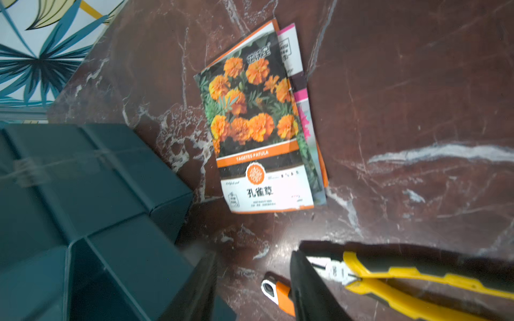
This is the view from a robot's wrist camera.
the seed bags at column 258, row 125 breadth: 12.5 centimetres
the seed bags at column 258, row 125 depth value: 20.3 centimetres
